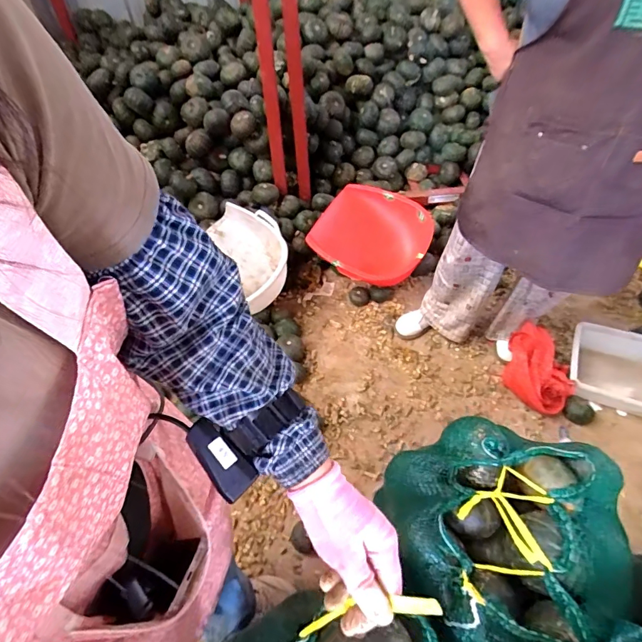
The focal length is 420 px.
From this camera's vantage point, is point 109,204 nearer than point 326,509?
Yes

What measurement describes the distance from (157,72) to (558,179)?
1.485 meters

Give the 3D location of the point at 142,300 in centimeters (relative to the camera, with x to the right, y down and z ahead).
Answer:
(-11.6, -1.3, 27.2)

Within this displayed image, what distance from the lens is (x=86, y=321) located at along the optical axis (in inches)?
8.62

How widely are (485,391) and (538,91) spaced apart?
0.849 metres

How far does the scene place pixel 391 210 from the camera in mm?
1541

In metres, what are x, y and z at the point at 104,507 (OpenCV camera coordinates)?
(-0.123, 0.106, 0.237)

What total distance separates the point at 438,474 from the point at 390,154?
58.38 inches

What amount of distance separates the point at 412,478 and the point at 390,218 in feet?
3.650

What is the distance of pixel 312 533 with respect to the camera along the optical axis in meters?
0.332

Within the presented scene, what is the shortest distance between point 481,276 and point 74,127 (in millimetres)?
1147

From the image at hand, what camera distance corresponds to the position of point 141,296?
0.268 metres

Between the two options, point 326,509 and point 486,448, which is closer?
point 326,509

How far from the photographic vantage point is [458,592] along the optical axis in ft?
1.640

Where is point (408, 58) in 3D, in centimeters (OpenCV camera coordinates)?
(34.0, -101.6, 161.1)

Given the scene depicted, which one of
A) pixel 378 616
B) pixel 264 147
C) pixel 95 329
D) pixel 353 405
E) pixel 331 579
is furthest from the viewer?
pixel 264 147

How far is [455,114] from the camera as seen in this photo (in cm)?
170.9

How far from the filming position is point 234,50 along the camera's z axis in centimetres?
158.7

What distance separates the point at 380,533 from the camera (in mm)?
337

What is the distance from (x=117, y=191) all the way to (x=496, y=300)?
1.485 metres

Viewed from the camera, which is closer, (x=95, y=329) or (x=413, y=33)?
(x=95, y=329)

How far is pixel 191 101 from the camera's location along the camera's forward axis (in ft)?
4.969

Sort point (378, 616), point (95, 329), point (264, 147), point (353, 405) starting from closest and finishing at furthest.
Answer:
point (95, 329), point (378, 616), point (353, 405), point (264, 147)
